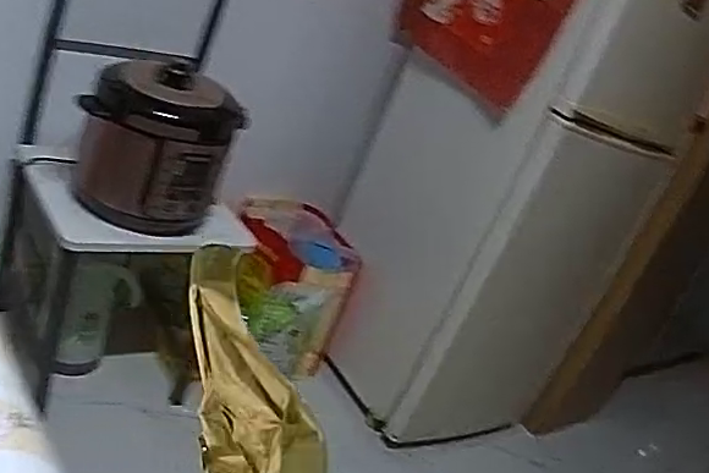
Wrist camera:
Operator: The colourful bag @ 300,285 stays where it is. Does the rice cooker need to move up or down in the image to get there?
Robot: Down
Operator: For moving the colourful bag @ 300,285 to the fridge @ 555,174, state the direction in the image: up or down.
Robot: Up
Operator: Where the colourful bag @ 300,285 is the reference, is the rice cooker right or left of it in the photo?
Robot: Left
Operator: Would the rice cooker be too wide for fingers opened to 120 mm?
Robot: Yes
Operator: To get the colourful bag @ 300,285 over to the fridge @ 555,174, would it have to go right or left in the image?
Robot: Right
